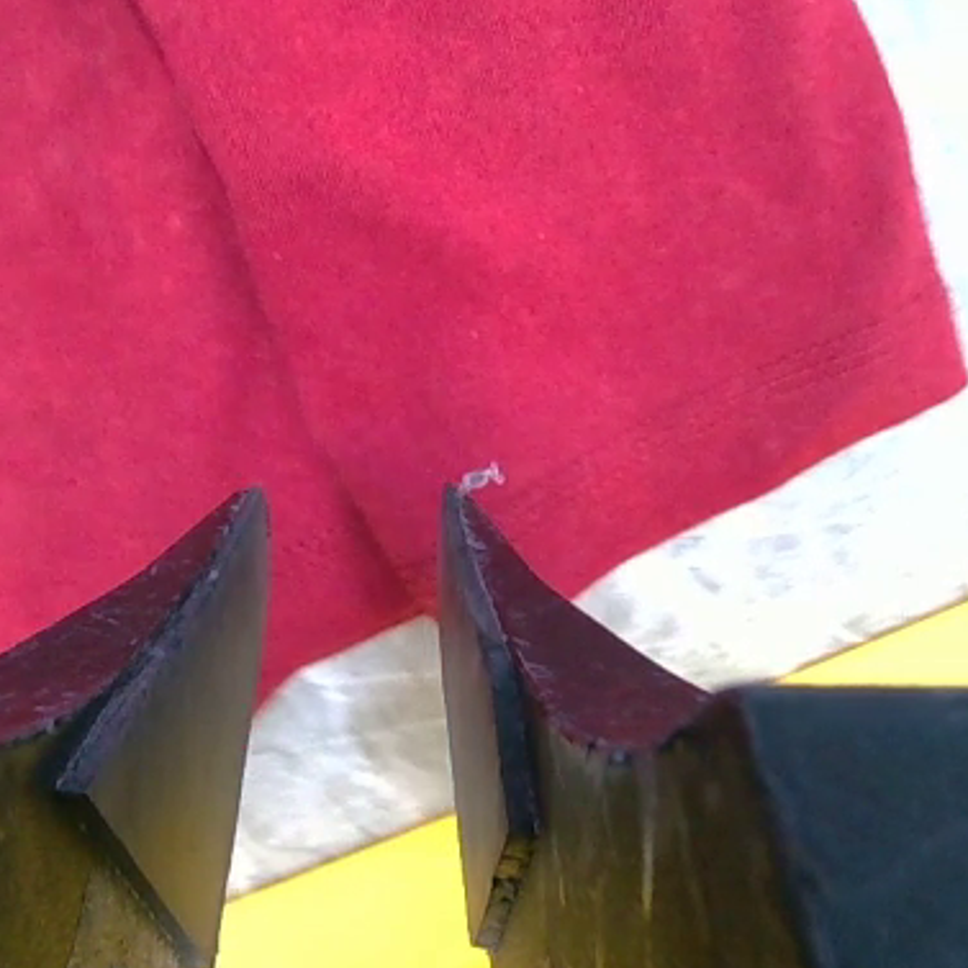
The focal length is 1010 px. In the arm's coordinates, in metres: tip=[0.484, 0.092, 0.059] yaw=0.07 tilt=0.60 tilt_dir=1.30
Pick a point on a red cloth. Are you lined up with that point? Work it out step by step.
Red cloth: at (52, 163)
Going straight down, the gripper lands at: (311, 426)
Gap right in the picture ~ -0.042 m
Gap up in the picture ~ 0.048 m
Picture right, in the arm's axes = (cos(yaw), sin(yaw)) = (cos(0.07), sin(0.07)) = (0.998, 0.070)
Picture up, in the arm's axes = (-sin(yaw), cos(yaw)) = (-0.070, 0.998)
Move = gap right * picture right + gap up * picture up = -0.042 * (0.998, 0.070) + 0.048 * (-0.070, 0.998) = (-0.045, 0.045) m
Target = tip + move = (0.484, 0.092) + (-0.045, 0.045) = (0.439, 0.137) m
Distance to move = sqrt((-0.045)**2 + 0.045**2) = 0.064 m
Lined up (within 0.02 m)? 0.064 >= 0.02, so no
